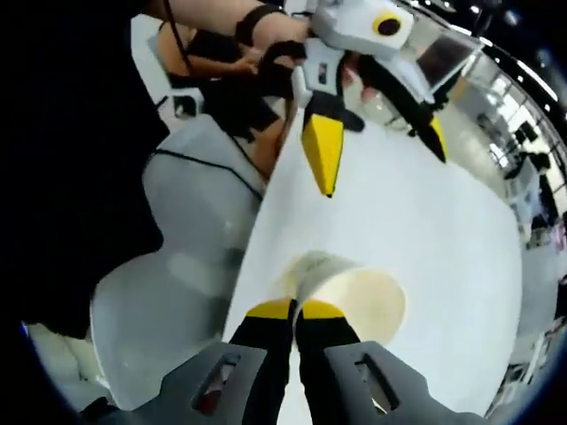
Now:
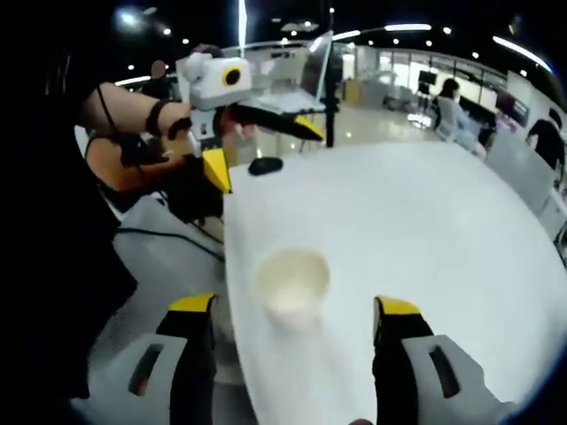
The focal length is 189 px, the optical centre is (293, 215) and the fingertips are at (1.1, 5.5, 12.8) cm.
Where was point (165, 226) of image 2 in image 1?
[215, 155]
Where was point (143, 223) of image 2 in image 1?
[190, 148]
